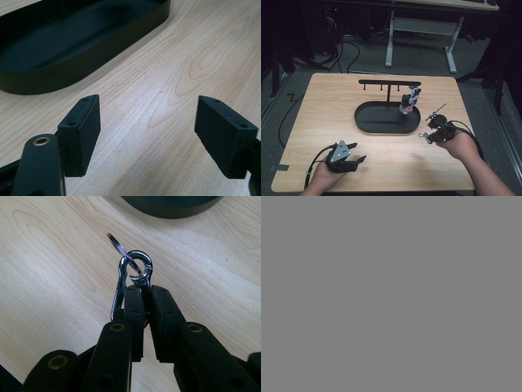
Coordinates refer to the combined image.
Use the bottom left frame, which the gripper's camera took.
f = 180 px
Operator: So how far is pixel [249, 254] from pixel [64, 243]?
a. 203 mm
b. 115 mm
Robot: a
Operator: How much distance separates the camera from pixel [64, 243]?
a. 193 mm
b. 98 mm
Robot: a
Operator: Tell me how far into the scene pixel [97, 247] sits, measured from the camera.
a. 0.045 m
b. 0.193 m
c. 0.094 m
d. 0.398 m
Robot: b
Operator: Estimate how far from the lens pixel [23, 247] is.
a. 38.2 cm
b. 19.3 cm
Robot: b
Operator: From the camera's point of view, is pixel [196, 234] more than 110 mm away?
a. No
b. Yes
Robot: b
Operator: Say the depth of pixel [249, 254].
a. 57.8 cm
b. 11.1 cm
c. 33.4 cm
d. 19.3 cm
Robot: d
